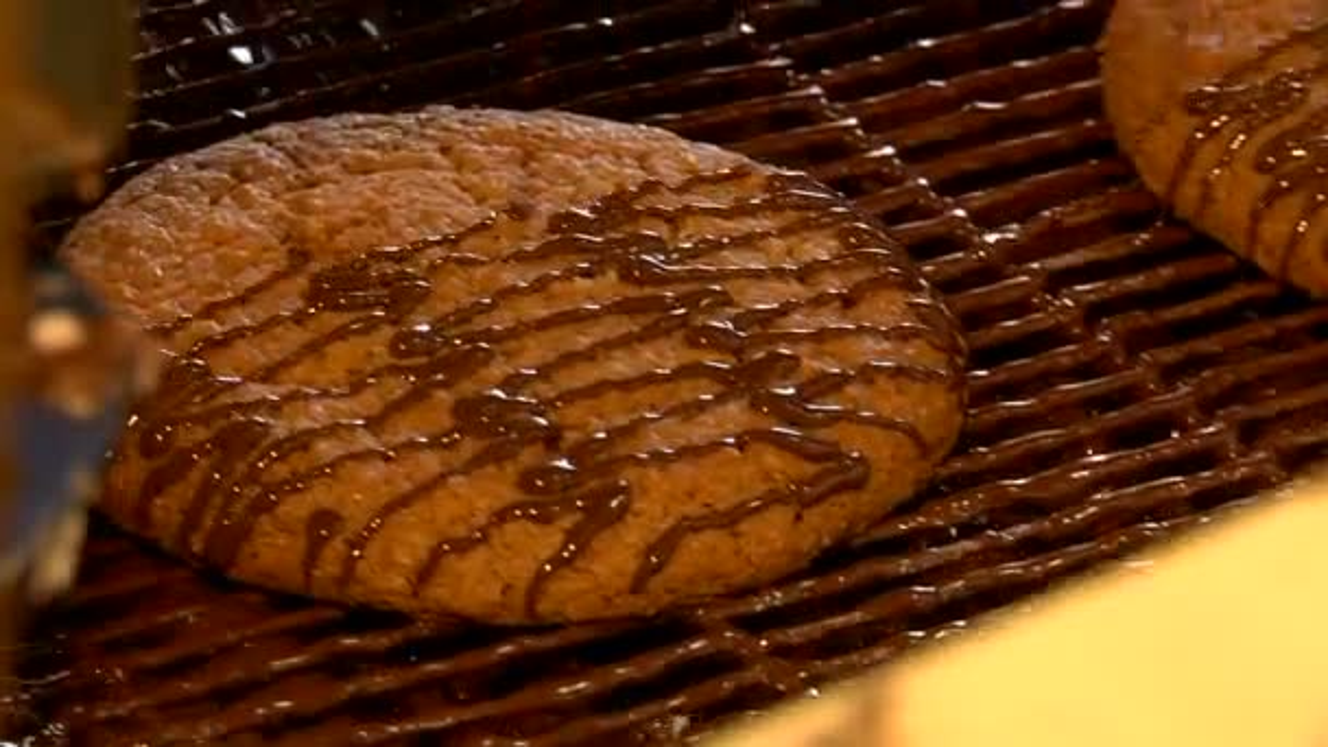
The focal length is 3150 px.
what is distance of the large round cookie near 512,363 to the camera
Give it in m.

0.29 meters

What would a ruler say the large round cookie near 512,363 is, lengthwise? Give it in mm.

83 millimeters

